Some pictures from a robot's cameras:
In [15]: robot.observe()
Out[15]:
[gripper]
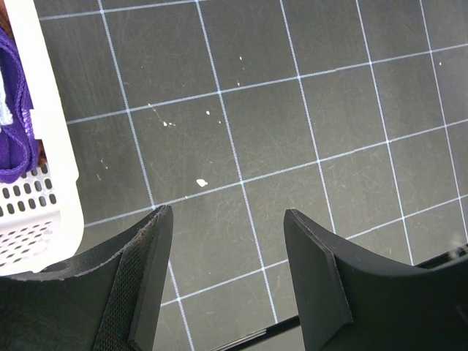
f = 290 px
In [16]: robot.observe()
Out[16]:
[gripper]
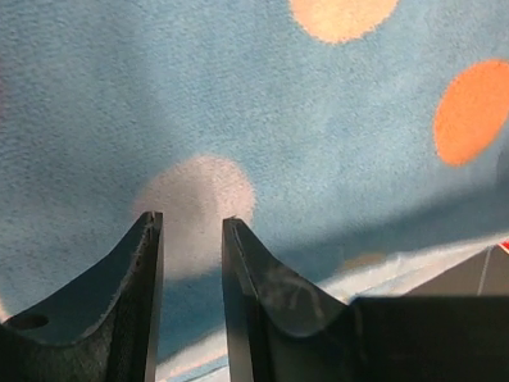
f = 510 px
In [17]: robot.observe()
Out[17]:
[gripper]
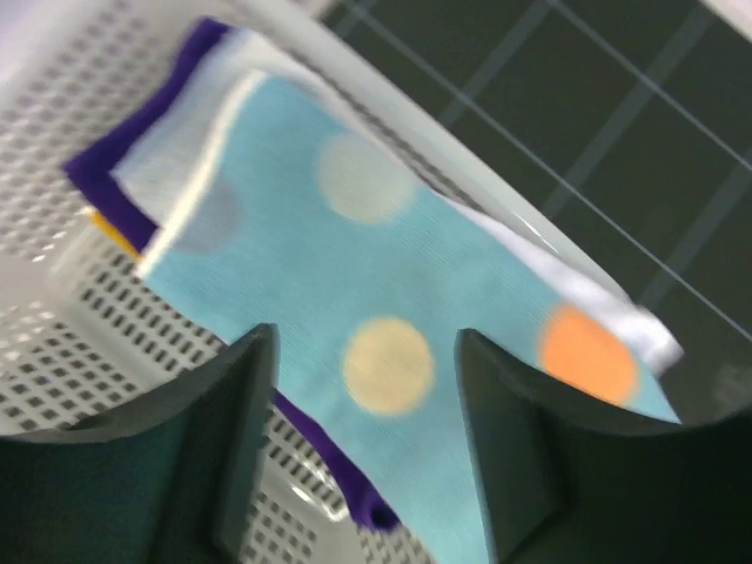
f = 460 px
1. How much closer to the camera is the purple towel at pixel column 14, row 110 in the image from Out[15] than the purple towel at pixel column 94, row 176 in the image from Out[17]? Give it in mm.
39 mm
